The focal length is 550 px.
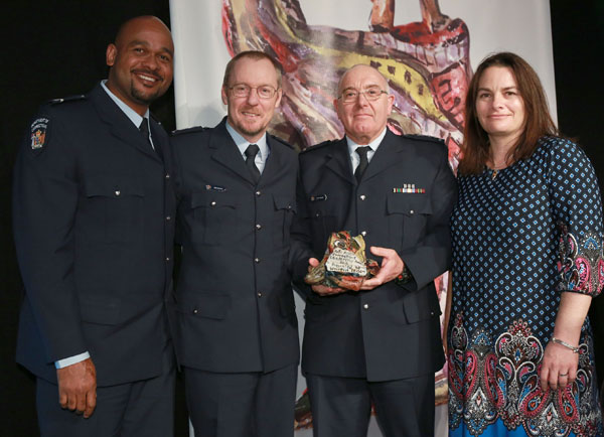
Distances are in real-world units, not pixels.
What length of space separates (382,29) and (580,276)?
185 centimetres

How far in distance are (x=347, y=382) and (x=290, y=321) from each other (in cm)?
30

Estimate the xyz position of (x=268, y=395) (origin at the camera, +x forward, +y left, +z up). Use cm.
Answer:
(202, 12, -64)

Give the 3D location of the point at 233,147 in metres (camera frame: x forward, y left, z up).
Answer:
(2.09, 0.26, 0.27)

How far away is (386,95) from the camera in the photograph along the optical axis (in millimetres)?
2152

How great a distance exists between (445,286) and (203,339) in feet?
5.22

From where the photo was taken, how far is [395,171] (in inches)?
82.2

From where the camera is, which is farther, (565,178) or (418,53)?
(418,53)

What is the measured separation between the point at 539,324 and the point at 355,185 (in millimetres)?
784

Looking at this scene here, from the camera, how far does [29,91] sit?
7.45 feet

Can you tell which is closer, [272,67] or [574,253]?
[574,253]

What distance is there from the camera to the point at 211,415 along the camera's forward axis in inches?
76.1

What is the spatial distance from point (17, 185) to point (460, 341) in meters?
1.50

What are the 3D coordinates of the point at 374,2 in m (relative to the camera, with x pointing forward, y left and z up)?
(2.97, -0.39, 1.16)

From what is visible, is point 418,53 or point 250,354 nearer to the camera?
point 250,354

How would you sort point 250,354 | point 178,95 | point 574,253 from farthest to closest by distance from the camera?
point 178,95 → point 250,354 → point 574,253

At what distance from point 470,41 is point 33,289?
2653mm

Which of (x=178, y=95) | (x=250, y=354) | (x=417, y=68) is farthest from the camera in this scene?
(x=417, y=68)

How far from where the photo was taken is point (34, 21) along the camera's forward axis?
7.48 feet

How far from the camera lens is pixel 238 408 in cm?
194

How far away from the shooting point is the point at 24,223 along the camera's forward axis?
5.36ft

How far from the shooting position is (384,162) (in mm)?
2090

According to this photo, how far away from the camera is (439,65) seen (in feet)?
10.2
